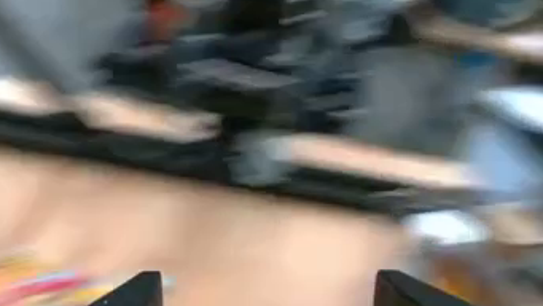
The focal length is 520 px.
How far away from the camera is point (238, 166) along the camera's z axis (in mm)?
641

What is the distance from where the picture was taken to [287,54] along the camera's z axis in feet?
1.408

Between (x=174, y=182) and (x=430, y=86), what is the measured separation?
85.81 inches

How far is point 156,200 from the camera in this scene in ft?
1.929

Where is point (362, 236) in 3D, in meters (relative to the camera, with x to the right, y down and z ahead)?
(0.108, 0.103, 0.636)

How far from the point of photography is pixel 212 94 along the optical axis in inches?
16.59

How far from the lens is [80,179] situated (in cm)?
58.6

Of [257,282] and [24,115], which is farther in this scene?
[24,115]

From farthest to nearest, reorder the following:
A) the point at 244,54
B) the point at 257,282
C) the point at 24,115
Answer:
the point at 24,115 → the point at 257,282 → the point at 244,54

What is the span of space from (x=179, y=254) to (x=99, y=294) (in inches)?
3.92

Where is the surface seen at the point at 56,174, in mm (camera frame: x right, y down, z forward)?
(-253, 25, 579)

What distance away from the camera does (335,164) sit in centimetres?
75.4

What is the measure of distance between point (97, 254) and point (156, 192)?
133 mm

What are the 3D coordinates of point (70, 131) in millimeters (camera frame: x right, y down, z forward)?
(-250, -27, 620)

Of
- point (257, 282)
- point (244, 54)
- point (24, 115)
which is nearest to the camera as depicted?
point (244, 54)

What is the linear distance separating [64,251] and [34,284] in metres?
0.055

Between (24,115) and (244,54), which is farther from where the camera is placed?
(24,115)

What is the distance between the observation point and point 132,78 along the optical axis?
0.400 meters

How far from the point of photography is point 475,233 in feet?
1.579

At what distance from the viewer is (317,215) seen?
65.2 centimetres

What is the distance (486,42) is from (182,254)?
6.626 ft

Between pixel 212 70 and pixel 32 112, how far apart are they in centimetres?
34.4
